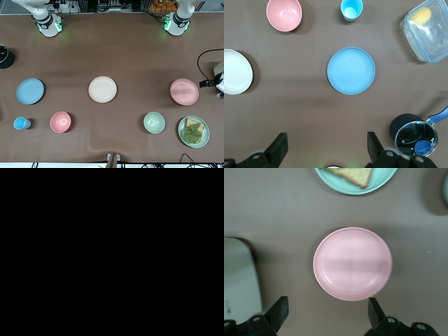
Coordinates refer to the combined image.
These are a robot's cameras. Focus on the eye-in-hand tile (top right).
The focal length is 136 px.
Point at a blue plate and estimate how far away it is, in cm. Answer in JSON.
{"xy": [351, 70], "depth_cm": 58.7}
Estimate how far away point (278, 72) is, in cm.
60.5
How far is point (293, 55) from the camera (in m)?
0.590
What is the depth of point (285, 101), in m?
0.629
